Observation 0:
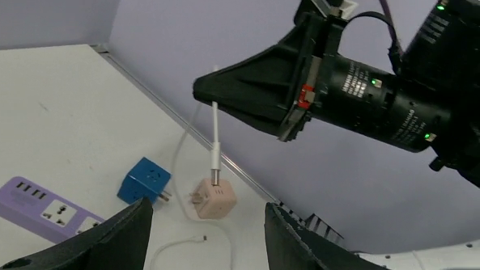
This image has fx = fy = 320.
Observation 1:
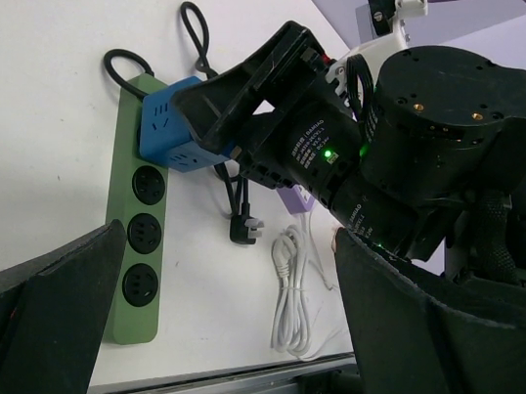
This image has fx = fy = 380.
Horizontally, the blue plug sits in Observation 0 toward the left.
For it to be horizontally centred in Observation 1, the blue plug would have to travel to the right.
